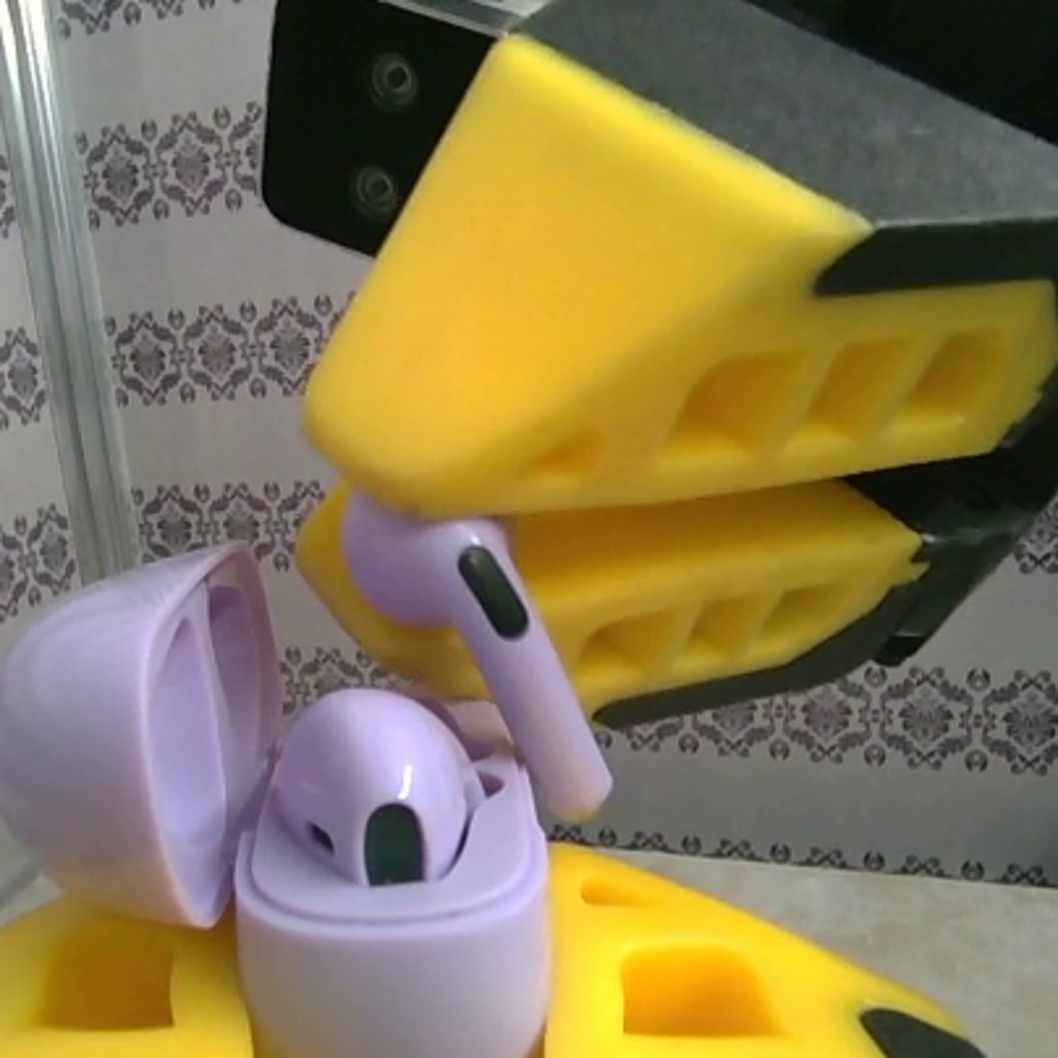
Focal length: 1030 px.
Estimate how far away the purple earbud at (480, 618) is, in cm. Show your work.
Real span: about 2.6 cm
Edges: (385, 509), (604, 759)
Apparent span = sqrt((604 - 385)^2 + (759 - 509)^2) = 332 px
Distance = focal length * real span / apparent span = 1030 * 2.6 / 332 = 8.1 cm
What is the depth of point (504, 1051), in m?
0.060
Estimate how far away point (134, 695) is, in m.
0.061
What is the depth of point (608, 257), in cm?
7.4
